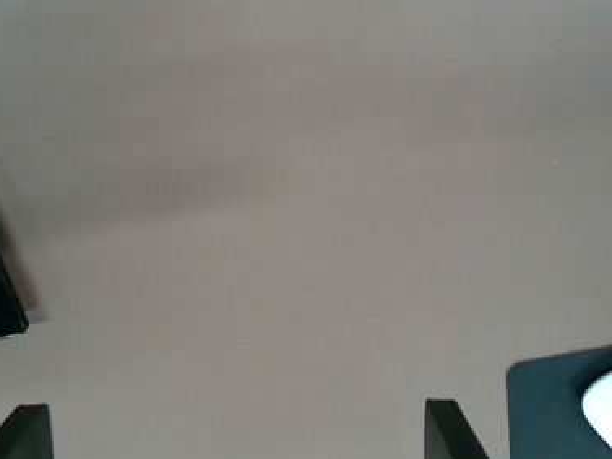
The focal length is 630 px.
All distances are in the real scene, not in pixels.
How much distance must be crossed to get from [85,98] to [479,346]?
1.068 feet

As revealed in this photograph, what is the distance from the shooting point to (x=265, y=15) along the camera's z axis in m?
0.350

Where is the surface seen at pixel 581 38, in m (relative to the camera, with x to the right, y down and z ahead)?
(0.165, -0.115, 0.373)

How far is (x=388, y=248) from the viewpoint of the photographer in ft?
1.410

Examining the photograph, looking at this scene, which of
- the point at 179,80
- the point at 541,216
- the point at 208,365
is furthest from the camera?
the point at 208,365

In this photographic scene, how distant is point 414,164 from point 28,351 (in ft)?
0.978

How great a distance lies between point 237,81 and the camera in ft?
1.205

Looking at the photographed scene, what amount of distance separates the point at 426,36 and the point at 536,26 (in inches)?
2.60

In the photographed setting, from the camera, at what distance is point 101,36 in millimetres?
347

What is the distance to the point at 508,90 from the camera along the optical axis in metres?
0.385

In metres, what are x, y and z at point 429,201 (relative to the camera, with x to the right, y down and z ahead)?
(0.080, -0.019, 0.416)

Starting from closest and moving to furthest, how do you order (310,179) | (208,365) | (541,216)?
1. (310,179)
2. (541,216)
3. (208,365)

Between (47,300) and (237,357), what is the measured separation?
0.138 metres

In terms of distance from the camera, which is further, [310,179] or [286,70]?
[310,179]

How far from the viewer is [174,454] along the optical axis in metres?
0.500

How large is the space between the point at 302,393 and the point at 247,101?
229 mm

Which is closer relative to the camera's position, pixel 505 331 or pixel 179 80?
pixel 179 80

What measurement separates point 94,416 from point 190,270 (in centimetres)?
14.8

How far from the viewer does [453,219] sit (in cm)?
42.4

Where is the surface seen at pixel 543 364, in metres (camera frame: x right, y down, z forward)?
(0.178, 0.100, 0.489)

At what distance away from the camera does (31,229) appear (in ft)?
1.318

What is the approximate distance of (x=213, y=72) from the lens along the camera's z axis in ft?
1.192

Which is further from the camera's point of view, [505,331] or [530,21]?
[505,331]
